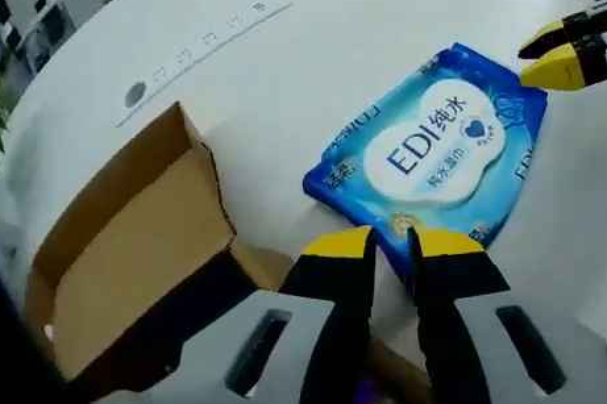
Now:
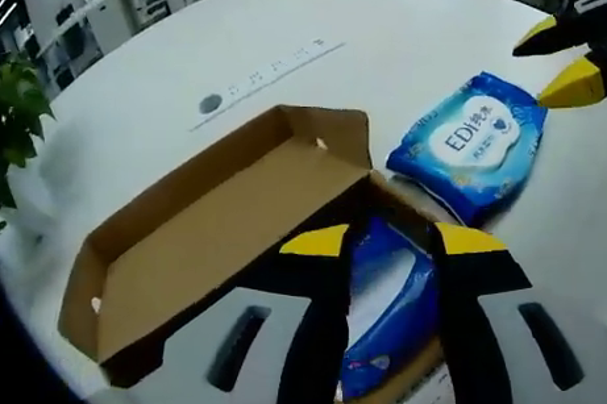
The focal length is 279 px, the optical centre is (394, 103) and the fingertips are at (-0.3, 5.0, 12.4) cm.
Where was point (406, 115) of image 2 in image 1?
[346, 105]
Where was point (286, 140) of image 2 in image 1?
[185, 152]
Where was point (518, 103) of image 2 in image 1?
[504, 92]
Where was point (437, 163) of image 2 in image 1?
[372, 195]
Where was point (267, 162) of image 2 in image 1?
[169, 178]
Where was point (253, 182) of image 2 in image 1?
[157, 202]
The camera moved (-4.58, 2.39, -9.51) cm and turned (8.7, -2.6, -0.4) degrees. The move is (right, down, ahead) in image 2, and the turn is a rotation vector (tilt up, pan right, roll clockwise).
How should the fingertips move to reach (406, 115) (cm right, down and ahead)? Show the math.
Match in image 1: (346, 105)
Lens distortion: small
Corrected for the turn = (346, 105) rotated by (-8.7, 2.6, 0.4) degrees = (358, 147)
Disparity in x = 358 - 406 = -48 px
Pixels from centre = 358 - 394 = -36 px
Depth = (focal length * move right - pixels from centre * move ahead) / disparity = (279 * (-4.58) - (-36) * (-9.51)) / (-48) = (-1277.82 - 342.36) / (-48) = -1620.18 / (-48) = 33.8 cm
Right of the camera = (x - centre x) * depth / focal length = (406 - 394) * 33.8 / 279 = 1.5 cm
Down from the camera = (y - centre y) * depth / focal length = (115 - 103) * 33.8 / 279 = 1.5 cm
Offset = (right, down, depth) - fingertips = (1.5, 1.5, 33.8) - (-0.3, 5.0, 12.4) = (1.8, -3.5, 21.4) cm
Would the fingertips close on that exact spot? no
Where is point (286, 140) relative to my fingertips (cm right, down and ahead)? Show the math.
Match in image 1: (185, 152)
Lens distortion: too large to triangulate
Depth ~ 28.6 cm
Right of the camera ~ -11.7 cm
Down from the camera ~ 4.0 cm
Offset = (right, down, depth) - fingertips = (-11.7, 4.0, 28.6) - (-0.3, 5.0, 12.4) = (-11.4, -1.0, 16.2) cm
Would the fingertips close on that exact spot? no
